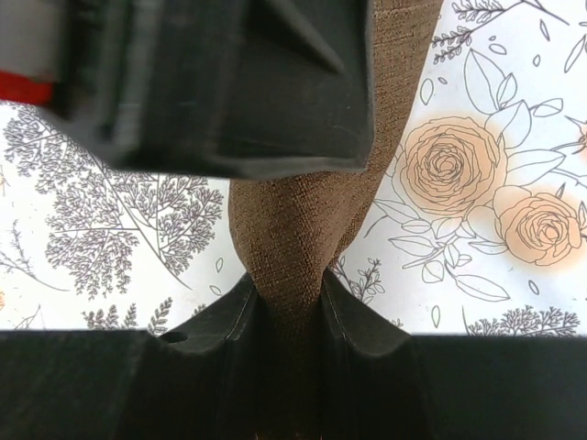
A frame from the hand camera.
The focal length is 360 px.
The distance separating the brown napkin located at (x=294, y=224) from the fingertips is 0.047 m.
